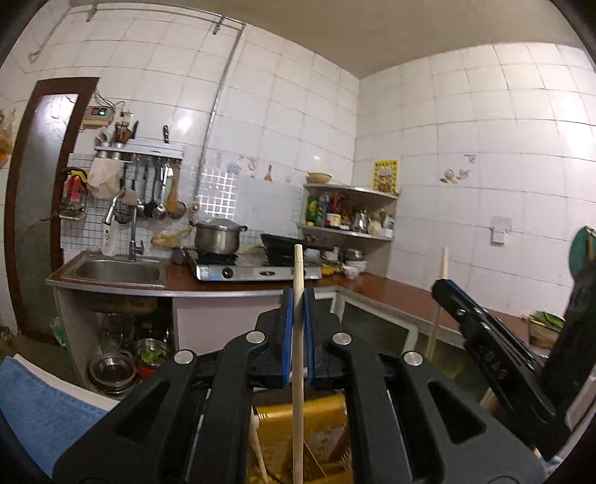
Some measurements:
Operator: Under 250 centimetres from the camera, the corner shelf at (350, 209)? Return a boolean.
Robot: true
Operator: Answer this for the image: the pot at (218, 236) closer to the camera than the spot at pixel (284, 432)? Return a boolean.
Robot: false
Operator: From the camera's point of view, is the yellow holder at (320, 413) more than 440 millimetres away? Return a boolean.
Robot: false
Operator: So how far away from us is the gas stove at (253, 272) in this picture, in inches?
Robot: 43.2 inches
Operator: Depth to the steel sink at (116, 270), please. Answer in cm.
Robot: 84.2 centimetres
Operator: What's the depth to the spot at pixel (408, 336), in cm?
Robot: 90.5 centimetres
